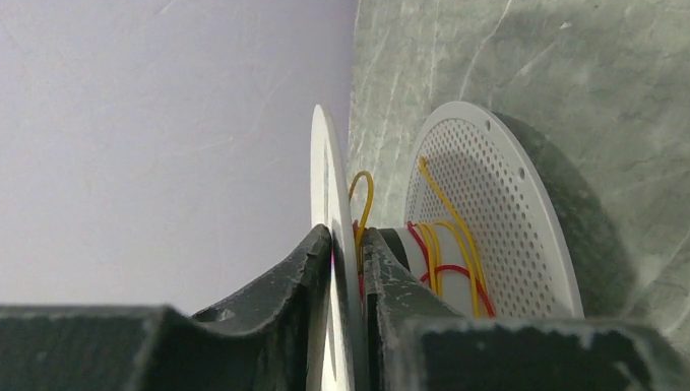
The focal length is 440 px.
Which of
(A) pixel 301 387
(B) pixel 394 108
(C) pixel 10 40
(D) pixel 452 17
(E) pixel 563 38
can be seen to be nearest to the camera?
(A) pixel 301 387

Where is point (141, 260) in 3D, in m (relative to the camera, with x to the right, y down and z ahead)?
(-0.221, 0.071, 0.489)

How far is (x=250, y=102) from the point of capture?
0.45m

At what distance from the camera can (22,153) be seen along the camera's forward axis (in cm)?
42.2

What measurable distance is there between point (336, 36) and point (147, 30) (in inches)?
6.97

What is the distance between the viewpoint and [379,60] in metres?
0.35

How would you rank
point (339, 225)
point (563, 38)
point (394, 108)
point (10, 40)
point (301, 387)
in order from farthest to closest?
point (10, 40) → point (394, 108) → point (563, 38) → point (339, 225) → point (301, 387)

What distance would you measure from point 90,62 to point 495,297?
0.41m

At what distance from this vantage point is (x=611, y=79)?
0.13m

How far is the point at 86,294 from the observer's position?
0.49 m

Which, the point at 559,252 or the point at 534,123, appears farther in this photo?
the point at 534,123

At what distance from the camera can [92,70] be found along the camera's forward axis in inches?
16.06

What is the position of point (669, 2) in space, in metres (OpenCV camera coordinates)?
(0.087, -0.052, 0.111)

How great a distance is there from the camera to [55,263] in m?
0.47

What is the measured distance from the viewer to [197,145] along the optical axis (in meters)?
0.46

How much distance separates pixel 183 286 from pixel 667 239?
49.0cm

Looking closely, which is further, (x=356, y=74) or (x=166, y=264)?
(x=166, y=264)

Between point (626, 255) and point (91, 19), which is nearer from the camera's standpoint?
point (626, 255)

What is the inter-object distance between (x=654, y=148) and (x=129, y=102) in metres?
0.43

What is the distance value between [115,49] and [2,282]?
270 mm

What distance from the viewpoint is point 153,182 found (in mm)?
459

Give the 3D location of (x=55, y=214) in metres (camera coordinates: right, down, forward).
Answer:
(-0.289, 0.019, 0.449)

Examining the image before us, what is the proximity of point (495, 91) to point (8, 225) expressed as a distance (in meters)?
0.47
